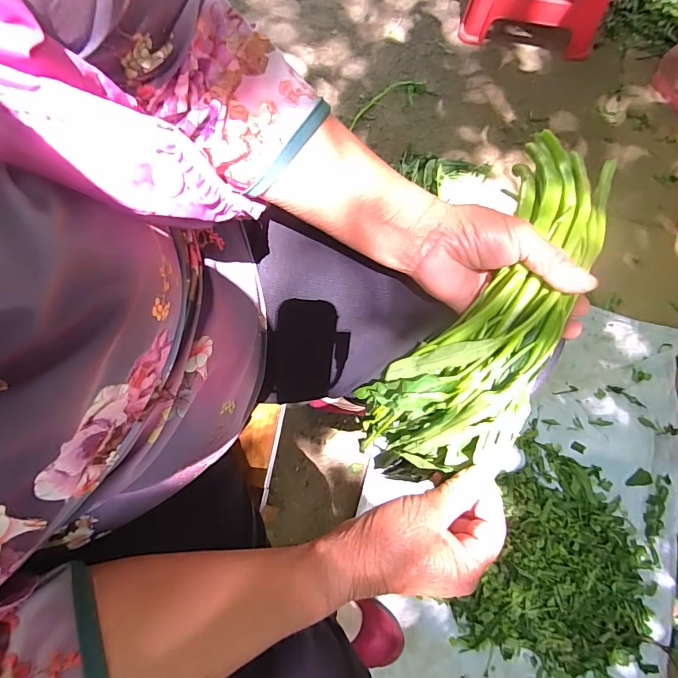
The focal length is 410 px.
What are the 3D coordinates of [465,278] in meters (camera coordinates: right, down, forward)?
(0.089, -0.043, 0.287)

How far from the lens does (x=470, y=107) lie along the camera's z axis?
0.937 meters

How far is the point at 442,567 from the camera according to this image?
9.89 inches

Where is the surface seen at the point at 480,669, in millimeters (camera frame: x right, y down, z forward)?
(211, 492, 607)

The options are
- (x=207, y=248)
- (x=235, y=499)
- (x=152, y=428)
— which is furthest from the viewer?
(x=235, y=499)

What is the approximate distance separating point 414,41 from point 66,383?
1.156 m

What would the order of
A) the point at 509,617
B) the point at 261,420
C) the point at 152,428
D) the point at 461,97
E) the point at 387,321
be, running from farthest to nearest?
1. the point at 461,97
2. the point at 509,617
3. the point at 261,420
4. the point at 387,321
5. the point at 152,428

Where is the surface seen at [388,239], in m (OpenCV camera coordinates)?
(0.034, -0.068, 0.278)

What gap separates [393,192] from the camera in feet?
0.886

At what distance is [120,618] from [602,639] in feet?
2.315

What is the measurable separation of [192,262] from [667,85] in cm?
115.4

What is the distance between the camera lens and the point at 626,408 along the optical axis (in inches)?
27.79

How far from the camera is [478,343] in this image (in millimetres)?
282

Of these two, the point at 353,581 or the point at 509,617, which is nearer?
the point at 353,581

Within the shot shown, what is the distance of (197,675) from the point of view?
8.41 inches

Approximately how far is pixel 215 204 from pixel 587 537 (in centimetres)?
74.4

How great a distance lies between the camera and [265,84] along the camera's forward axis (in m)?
0.242

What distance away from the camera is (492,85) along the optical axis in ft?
3.097

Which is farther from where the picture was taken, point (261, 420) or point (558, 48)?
point (558, 48)

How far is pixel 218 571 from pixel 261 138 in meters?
0.260

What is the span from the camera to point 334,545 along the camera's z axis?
0.838 feet

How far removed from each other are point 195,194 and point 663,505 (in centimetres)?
83.0

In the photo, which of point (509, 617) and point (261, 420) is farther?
point (509, 617)
